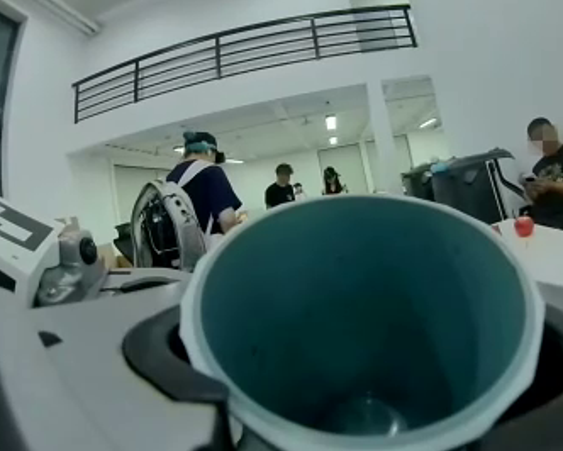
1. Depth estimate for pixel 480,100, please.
Estimated at 173.3 cm.
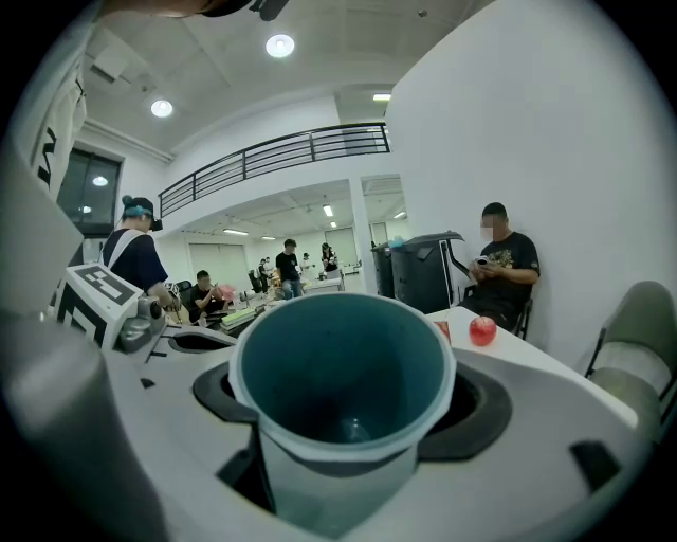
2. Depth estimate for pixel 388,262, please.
Estimated at 208.5 cm.
